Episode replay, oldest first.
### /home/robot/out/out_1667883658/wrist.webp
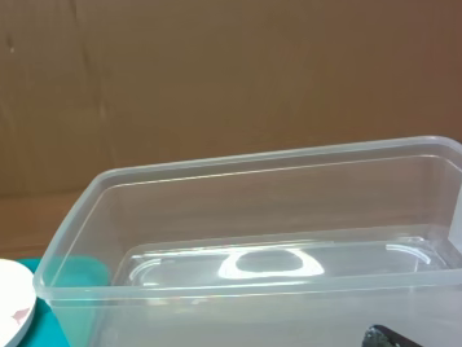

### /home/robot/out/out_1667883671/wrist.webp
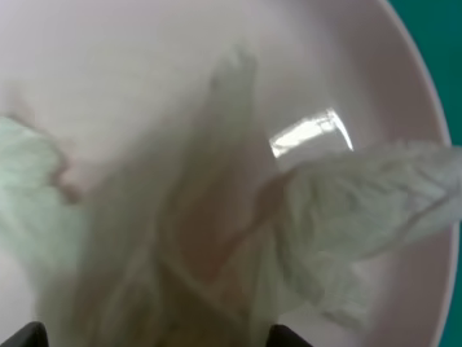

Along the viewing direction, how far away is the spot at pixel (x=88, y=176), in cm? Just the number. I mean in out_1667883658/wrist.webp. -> 62.6
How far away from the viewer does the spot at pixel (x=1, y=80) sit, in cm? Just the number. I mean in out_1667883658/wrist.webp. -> 55.3
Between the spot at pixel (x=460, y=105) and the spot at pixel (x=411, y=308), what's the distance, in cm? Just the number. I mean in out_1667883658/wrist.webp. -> 44.9
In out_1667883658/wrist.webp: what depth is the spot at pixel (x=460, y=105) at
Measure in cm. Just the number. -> 61.3
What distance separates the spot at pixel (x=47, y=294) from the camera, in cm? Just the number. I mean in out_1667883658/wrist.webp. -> 24.0
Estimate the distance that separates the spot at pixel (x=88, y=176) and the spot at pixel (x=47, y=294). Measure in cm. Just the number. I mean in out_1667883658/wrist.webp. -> 40.6
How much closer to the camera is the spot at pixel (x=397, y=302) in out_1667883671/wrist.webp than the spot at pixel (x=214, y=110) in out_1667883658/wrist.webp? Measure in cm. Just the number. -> 48.5
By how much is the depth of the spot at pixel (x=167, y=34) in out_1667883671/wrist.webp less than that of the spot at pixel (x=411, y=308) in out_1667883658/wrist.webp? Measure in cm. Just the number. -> 12.2
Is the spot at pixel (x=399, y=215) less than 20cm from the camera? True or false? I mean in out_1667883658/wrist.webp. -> False
